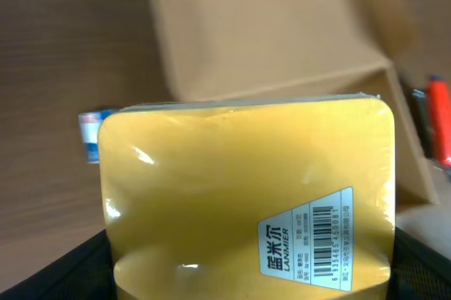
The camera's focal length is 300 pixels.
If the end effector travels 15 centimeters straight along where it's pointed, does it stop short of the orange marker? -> Yep
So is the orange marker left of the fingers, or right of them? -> Right
